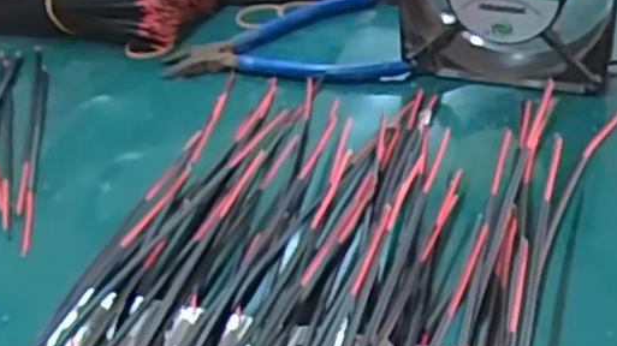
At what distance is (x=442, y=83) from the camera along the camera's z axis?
0.508 metres

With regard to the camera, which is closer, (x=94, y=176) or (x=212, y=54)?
(x=94, y=176)

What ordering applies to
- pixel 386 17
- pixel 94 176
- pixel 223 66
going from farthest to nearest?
pixel 386 17, pixel 223 66, pixel 94 176

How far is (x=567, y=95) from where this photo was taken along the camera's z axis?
48.4 cm

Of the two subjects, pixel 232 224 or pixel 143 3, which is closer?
pixel 232 224

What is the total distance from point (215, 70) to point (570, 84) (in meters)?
0.215

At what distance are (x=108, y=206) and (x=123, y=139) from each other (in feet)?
0.203

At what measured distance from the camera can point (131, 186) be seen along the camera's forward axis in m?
0.443

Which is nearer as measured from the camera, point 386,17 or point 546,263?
point 546,263

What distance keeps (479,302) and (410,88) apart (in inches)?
7.92

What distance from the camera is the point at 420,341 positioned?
34.3 cm

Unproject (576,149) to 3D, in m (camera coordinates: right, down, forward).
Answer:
(0.142, -0.012, 0.445)

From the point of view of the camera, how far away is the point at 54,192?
0.446 metres

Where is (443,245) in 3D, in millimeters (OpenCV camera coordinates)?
(62, 33, 388)

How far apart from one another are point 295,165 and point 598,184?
0.497 feet

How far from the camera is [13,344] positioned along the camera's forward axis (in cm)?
36.3

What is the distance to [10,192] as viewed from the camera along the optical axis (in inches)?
17.57

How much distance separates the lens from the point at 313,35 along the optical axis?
0.574m

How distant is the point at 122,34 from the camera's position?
1.869 feet

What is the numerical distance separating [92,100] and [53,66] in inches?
2.56

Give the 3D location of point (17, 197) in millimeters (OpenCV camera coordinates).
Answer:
(-147, 12, 443)

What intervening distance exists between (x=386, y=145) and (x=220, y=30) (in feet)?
0.644

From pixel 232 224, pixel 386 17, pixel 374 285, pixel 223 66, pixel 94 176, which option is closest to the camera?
pixel 374 285
